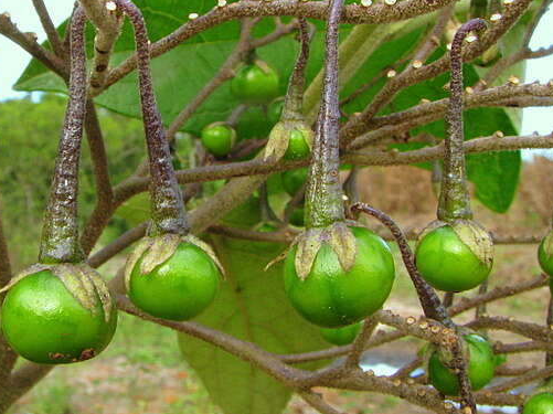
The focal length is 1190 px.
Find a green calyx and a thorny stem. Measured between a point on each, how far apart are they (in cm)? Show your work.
Green calyx: pixel (76, 285), depth: about 12.6 cm
Thorny stem: pixel (67, 161), depth: about 12.7 cm
Gap across the image: about 1.3 cm
Depth gap = 12.7 - 12.6 = 0.1 cm
Distance = sqrt(gap across the image^2 + depth gap^2) = sqrt(1.3^2 + 0.1^2) = 1.3 cm
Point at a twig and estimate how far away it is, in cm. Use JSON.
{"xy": [38, 2], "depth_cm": 15.7}
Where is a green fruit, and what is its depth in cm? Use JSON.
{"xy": [53, 321], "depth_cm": 12.3}
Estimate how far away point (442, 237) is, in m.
0.137
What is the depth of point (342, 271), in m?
0.123
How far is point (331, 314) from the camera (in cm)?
12.3
